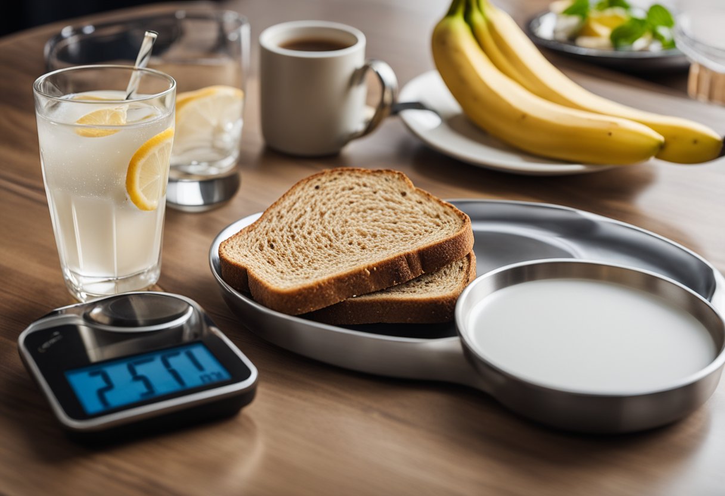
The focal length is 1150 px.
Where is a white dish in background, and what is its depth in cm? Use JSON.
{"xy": [470, 136], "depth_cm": 82.1}
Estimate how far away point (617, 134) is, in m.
0.752
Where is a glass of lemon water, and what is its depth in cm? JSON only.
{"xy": [107, 174], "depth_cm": 57.7}
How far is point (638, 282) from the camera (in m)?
0.580
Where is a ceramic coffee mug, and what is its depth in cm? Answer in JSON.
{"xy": [318, 87], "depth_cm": 78.5}
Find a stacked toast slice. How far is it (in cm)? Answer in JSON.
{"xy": [354, 250], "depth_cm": 61.6}
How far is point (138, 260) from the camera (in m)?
0.611
